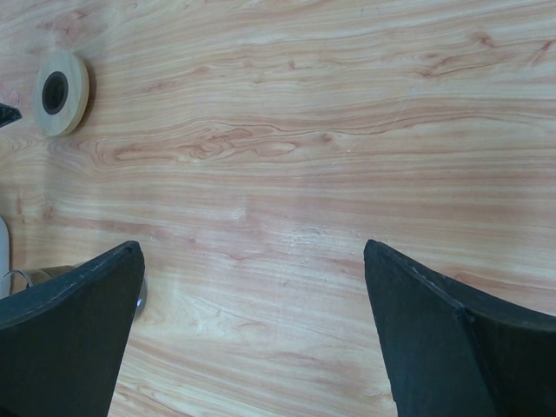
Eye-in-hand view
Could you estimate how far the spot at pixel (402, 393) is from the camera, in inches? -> 4.5 in from the camera.
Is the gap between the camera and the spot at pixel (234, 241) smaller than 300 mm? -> no
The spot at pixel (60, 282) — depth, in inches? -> About 3.8 in.
